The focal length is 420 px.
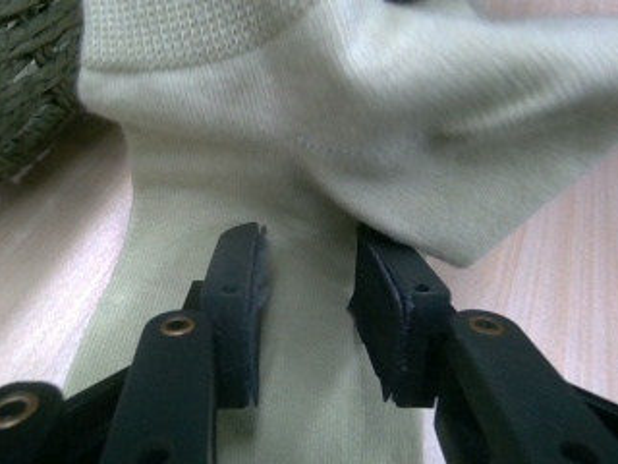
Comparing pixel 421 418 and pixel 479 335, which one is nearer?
pixel 479 335

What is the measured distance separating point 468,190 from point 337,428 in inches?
2.08

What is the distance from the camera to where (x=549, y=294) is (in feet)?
0.459

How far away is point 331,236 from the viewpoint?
10.0cm

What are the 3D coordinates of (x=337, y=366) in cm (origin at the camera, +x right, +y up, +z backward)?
(0.6, -2.9, -9.2)

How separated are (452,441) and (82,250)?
0.092 metres

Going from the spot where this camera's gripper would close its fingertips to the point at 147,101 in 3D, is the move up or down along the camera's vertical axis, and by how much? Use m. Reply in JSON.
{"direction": "up", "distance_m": 0.029}

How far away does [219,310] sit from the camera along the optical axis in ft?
0.227

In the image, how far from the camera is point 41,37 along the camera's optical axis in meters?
0.097

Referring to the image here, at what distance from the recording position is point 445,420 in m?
0.071

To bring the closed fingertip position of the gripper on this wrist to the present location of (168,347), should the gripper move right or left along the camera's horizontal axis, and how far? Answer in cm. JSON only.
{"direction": "left", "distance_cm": 2.0}

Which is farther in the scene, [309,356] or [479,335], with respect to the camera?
[309,356]

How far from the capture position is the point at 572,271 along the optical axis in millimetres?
148

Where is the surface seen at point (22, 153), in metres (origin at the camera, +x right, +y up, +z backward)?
(-0.077, 0.021, -0.105)

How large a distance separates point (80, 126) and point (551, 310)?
15.6 centimetres

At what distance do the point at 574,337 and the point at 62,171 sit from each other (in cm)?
15.9

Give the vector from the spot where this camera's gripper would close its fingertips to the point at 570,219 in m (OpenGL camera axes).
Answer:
(0.095, 0.011, -0.047)

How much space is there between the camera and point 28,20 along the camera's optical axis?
0.091 meters

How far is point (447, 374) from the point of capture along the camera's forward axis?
0.232 ft

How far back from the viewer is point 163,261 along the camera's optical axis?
0.094m

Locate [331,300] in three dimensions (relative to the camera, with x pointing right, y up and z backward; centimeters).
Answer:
(0.5, -1.6, -10.0)

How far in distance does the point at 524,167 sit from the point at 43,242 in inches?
4.23

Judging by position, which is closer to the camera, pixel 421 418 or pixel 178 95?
pixel 178 95

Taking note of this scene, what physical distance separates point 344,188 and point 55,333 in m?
0.074

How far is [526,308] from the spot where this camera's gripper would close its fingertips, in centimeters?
7.2
